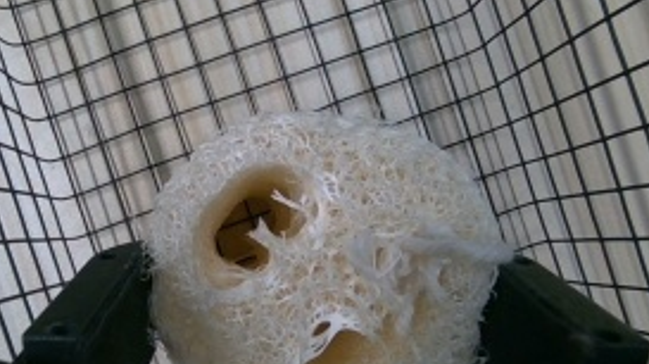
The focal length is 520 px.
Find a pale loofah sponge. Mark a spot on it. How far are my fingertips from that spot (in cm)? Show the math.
Where the fingertips would meet: at (296, 277), depth ≈ 11.2 cm
Pale loofah sponge: at (329, 250), depth ≈ 7.6 cm
Ahead = object depth − fingertip depth = 7.6 − 11.2 = -3.6 cm
Right of the fingertips ≈ 0.2 cm
Down from the fingertips ≈ -0.7 cm
Distance = √(ahead² + right² + down²) = √((-3.6)² + 0.2² + (-0.7)²) = 3.7 cm
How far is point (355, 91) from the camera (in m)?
0.170
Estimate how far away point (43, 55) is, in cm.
16.8
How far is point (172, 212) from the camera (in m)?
0.080
